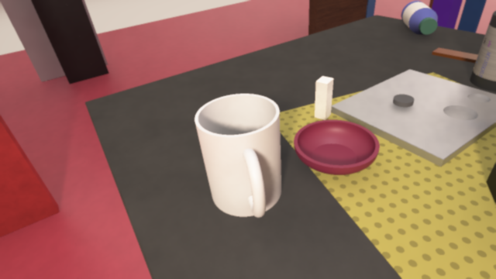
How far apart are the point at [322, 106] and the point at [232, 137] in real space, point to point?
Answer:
about 20.0 centimeters
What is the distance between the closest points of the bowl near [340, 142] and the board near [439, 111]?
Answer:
about 2.9 centimeters
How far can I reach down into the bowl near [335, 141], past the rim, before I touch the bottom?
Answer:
about 2.0 centimeters
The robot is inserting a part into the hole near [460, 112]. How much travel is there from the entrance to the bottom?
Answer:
about 0.6 centimeters
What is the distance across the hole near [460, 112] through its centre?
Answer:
about 3.6 centimeters
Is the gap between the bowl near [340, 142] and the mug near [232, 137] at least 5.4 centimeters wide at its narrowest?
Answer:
no
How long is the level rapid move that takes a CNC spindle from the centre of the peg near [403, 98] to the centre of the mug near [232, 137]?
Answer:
about 24.6 centimeters
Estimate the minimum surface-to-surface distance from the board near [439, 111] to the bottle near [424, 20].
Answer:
about 18.3 centimeters
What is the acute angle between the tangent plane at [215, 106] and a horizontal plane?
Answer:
about 89°
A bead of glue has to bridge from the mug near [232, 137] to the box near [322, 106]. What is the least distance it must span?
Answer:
about 12.1 centimeters
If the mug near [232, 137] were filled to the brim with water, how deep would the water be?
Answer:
about 8.5 centimeters
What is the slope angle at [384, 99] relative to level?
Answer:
about 0°
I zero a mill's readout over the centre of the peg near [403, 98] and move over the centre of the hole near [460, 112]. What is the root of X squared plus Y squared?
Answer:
about 6.4 centimeters
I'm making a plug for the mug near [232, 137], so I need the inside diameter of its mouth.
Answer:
about 6.6 centimeters
